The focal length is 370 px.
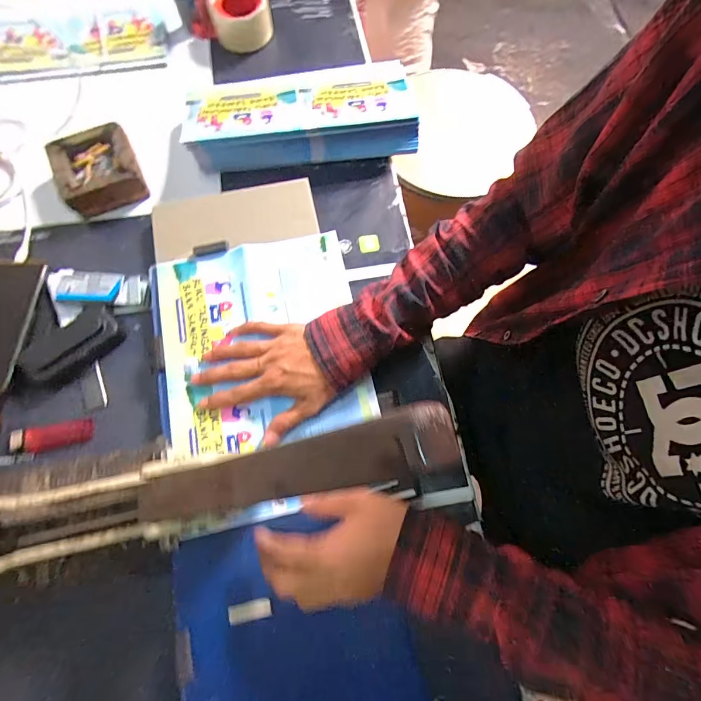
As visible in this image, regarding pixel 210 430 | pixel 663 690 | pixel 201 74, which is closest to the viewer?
pixel 663 690

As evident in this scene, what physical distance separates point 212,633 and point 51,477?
22.1 centimetres

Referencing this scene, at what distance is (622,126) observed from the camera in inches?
9.36

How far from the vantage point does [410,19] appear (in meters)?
1.197

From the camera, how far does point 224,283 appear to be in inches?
17.46

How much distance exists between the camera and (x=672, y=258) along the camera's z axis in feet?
0.738

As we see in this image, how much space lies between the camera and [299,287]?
1.478 ft

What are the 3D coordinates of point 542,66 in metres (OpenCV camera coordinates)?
(0.947, -1.397, 1.835)

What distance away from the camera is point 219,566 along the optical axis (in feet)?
1.169

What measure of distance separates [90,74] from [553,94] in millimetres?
2007

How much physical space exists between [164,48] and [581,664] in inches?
33.60

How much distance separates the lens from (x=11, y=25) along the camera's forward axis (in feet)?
1.951

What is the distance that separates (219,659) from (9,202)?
618 mm

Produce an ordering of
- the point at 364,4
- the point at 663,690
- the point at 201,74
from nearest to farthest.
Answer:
1. the point at 663,690
2. the point at 201,74
3. the point at 364,4

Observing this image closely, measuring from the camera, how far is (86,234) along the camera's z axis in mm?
502

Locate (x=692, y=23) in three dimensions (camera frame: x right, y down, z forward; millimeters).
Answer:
(175, -167, 190)

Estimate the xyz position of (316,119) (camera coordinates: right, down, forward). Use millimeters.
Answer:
(-45, -303, 487)

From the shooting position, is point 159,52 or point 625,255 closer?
point 625,255

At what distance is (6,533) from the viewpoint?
1.061ft

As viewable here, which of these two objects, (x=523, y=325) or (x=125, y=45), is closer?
(x=523, y=325)

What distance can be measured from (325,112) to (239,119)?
0.114 meters

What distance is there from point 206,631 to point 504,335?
0.428 meters
